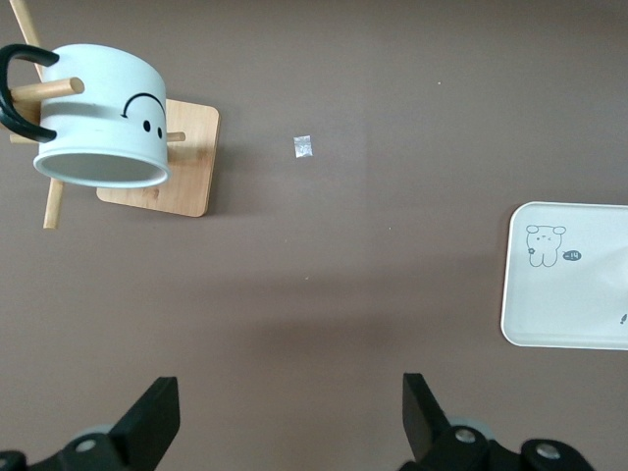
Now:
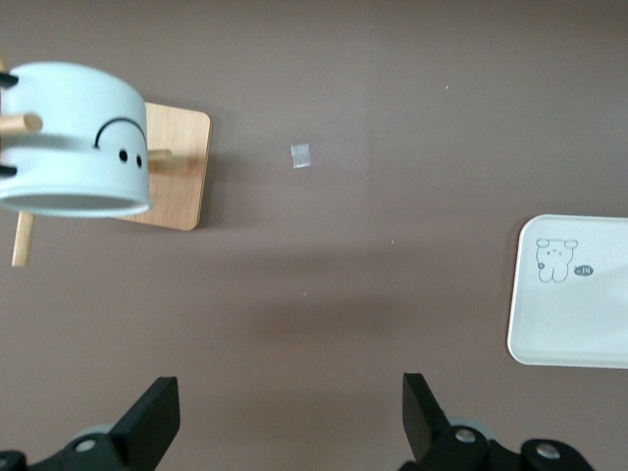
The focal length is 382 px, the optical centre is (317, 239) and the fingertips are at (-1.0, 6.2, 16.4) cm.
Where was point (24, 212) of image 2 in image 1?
[55, 179]
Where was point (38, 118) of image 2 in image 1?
[81, 82]
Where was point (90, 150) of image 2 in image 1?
[119, 119]
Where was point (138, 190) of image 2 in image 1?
[159, 158]
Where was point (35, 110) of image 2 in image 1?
[78, 77]
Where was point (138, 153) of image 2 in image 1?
[159, 126]
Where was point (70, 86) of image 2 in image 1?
[103, 64]
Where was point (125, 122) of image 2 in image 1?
[148, 97]
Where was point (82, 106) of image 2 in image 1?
[113, 81]
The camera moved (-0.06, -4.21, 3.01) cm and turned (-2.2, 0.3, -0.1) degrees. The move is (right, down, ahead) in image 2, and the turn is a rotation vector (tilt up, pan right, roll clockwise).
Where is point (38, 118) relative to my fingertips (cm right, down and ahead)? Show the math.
Same point in image 1: (81, 82)
Lens distortion: small
Without the rotation = (81, 82) rotated by (2.2, -0.3, 0.1) degrees = (75, 64)
Parallax in y = 64 - 118 = -54 px
Pixels from centre = 64 - 239 = -175 px
Depth = (focal length · move down - pixels from centre · move ahead) / parallax = (382 · (-4.21) - (-175) · 3.01) / (-54) = (-1608.22 - (-526.75)) / (-54) = -1081.47 / (-54) = 20.0 cm
Right of the camera ≈ -14.8 cm
Down from the camera ≈ -6.5 cm
Offset = (right, down, depth) - fingertips = (-14.8, -6.5, 20.0) - (-1.0, 6.2, 16.4) = (-13.8, -12.7, 3.6) cm
Between the fingers? no
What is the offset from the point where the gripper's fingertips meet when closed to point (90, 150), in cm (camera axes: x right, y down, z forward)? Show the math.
Same point in image 1: (119, 119)
Lens distortion: small
Without the rotation = (119, 119) rotated by (2.2, -0.3, 0.1) degrees = (114, 102)
Parallax in y = 102 - 150 = -48 px
Pixels from centre = 102 - 239 = -137 px
Depth = (focal length · move down - pixels from centre · move ahead) / parallax = (382 · (-4.21) - (-137) · 3.01) / (-48) = (-1608.22 - (-412.37)) / (-48) = -1195.85 / (-48) = 24.9 cm
Right of the camera ≈ -14.9 cm
Down from the camera ≈ -5.9 cm
Offset = (right, down, depth) - fingertips = (-14.9, -5.9, 24.9) - (-1.0, 6.2, 16.4) = (-13.9, -12.1, 8.5) cm
Between the fingers? no
